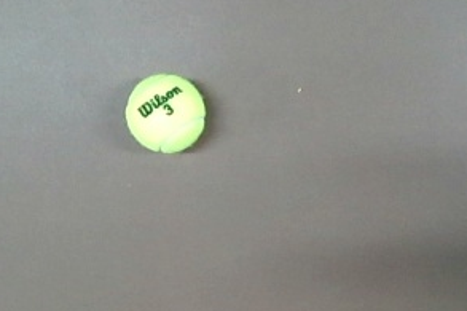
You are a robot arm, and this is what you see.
**Question:** How wide is the ball @ <163, 106> where the fingers would close on it?
**Answer:** 67 mm

